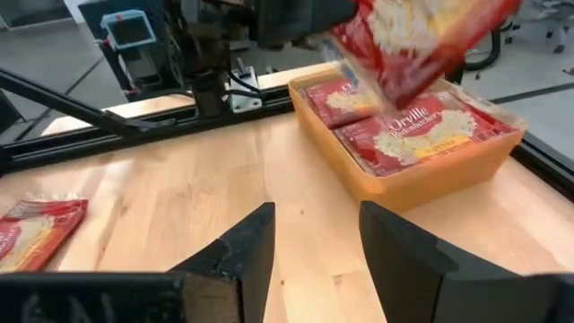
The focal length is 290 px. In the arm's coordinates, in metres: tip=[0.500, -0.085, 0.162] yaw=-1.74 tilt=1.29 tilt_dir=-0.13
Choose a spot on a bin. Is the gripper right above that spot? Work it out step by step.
Bin: at (421, 175)
Going straight down, the gripper lands: below the image
Offset right in the image ≈ 0.099 m
Offset up in the image ≈ 0.132 m
Image right, in the arm's axes = (cos(yaw), sin(yaw)) = (cos(-1.74), sin(-1.74)) = (-0.168, -0.986)
Image up, in the arm's axes = (-sin(yaw), cos(yaw)) = (0.986, -0.168)
Move = offset right × image right + offset up × image up = 0.099 × (-0.168, -0.986) + 0.132 × (0.986, -0.168) = (0.114, -0.120) m
Target = tip + move = (0.500, -0.085) + (0.114, -0.120) = (0.614, -0.205) m
Length of the move = √(0.114² + (-0.120)²) = 0.166 m
Lined up (within 0.02 m)? 0.166 ≥ 0.02, so no
